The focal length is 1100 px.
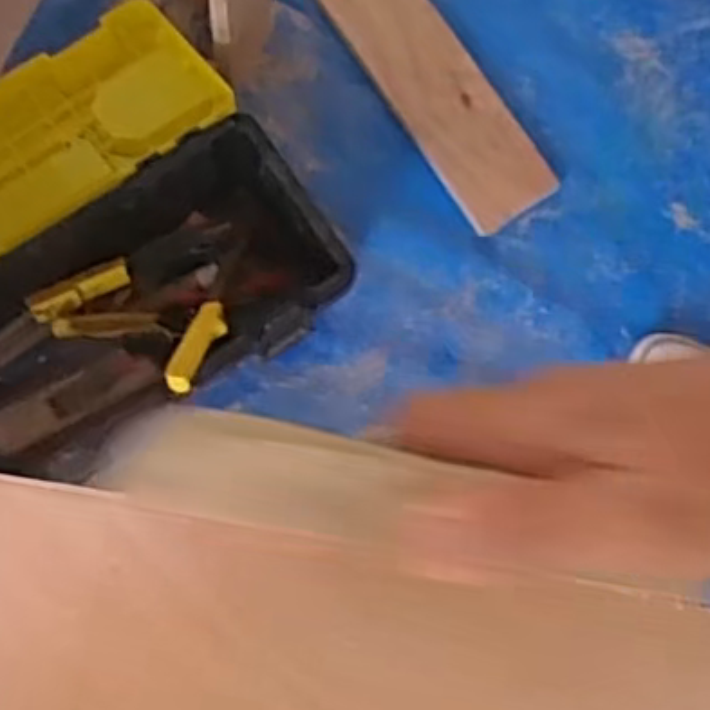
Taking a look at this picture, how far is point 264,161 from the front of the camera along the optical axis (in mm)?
996

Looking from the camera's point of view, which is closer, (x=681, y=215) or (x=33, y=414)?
(x=33, y=414)

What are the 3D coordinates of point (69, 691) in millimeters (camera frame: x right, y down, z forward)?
(-86, 101, 324)

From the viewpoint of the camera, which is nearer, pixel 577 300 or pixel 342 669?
pixel 342 669

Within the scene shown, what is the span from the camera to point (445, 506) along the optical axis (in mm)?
309

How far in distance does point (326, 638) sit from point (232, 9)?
32.02 inches

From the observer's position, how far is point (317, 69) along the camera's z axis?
46.93 inches

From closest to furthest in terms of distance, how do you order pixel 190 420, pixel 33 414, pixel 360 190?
1. pixel 190 420
2. pixel 33 414
3. pixel 360 190

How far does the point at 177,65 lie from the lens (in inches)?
44.68

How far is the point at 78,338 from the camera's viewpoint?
40.52 inches

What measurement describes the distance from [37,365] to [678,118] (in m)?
0.73

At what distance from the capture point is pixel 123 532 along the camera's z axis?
0.33 metres

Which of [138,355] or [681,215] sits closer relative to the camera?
[138,355]

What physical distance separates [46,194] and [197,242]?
15.4cm

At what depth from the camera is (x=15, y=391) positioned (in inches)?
39.95

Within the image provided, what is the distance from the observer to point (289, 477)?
1.013 ft

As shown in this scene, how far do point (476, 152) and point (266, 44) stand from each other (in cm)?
25.4

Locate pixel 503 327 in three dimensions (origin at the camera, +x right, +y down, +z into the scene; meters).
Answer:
(0.152, -0.028, 1.137)

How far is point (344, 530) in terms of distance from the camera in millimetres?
310

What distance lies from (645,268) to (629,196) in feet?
0.27

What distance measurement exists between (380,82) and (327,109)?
0.252ft

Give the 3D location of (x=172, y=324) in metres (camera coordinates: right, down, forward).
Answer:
(-0.177, -0.030, 1.056)

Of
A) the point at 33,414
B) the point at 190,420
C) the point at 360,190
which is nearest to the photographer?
the point at 190,420
